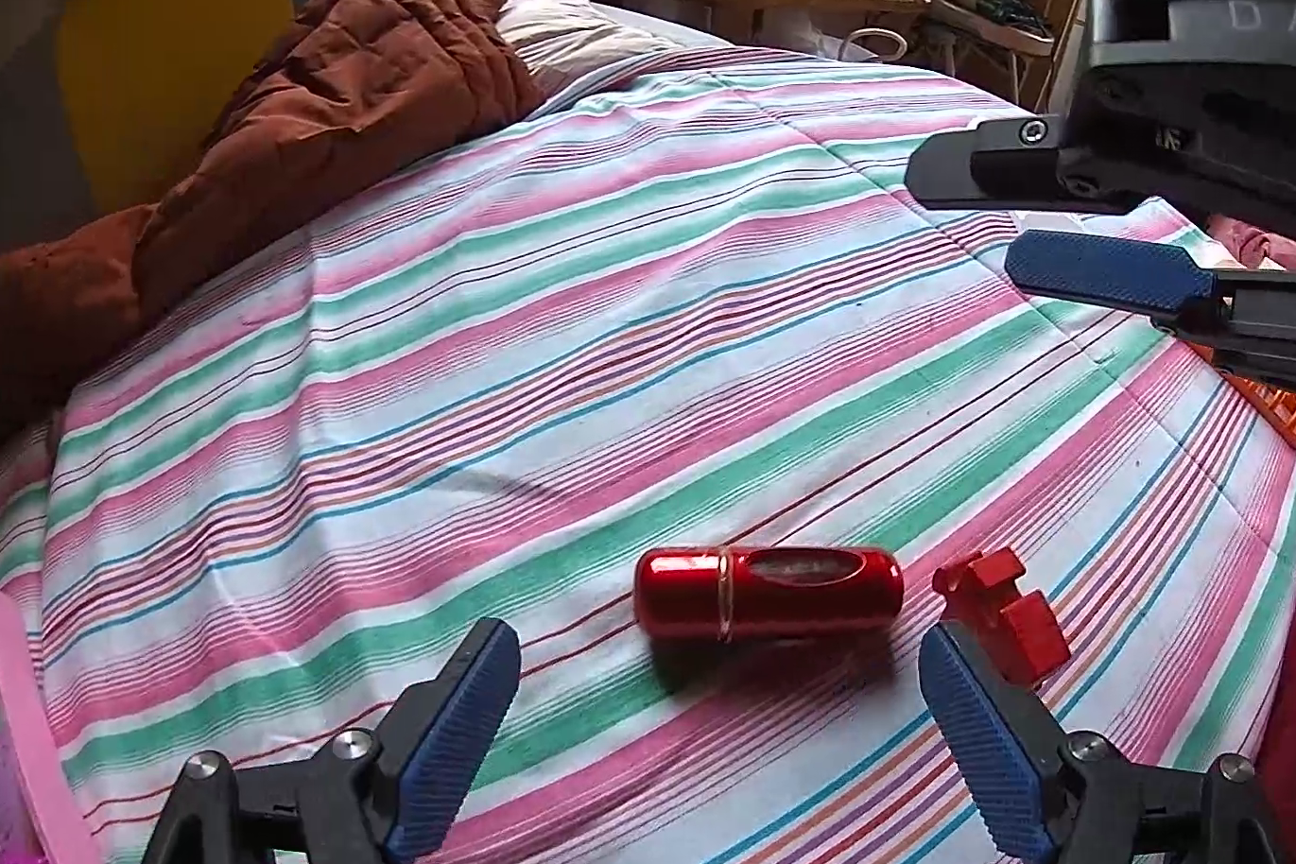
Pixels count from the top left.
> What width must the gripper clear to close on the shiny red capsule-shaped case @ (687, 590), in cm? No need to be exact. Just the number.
2
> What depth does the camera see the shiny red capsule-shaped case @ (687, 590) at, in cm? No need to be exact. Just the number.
14
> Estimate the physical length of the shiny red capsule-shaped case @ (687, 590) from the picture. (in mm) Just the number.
71
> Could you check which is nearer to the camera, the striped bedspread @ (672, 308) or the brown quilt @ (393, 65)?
striped bedspread
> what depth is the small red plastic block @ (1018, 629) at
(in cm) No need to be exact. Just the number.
13
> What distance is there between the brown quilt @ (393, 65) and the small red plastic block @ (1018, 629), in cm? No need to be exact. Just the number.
47
